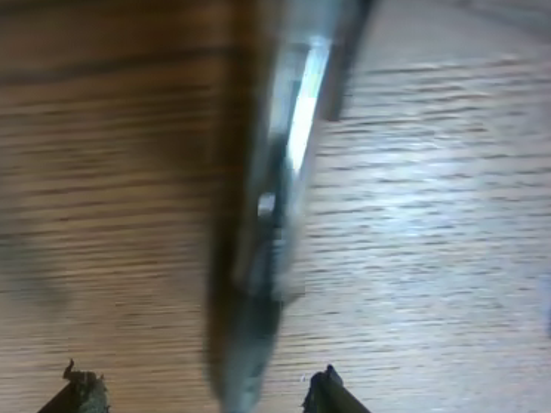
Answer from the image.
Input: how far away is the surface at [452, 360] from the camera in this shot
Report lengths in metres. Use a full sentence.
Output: The surface at [452, 360] appears at a camera distance of 0.127 metres.
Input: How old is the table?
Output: I can't tell the table's age from a photo.
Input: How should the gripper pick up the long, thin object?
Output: Close the fingers gently across its narrow width, near its middle.
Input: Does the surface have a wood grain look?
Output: Yes, the surface shows wood grain lines.
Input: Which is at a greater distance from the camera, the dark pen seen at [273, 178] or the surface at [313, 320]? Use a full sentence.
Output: When the dark pen seen at [273, 178] and the surface at [313, 320] are compared by camera distance, the farther is the surface at [313, 320].
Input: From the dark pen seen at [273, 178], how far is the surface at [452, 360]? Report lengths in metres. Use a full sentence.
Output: The real-world distance between the dark pen seen at [273, 178] and the surface at [452, 360] is approximately 0.076 metres.
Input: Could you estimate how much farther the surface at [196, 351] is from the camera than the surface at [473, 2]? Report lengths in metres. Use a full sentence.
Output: Taking the surface at [473, 2] as the reference, the surface at [196, 351] is farther away by 0.042 metres.
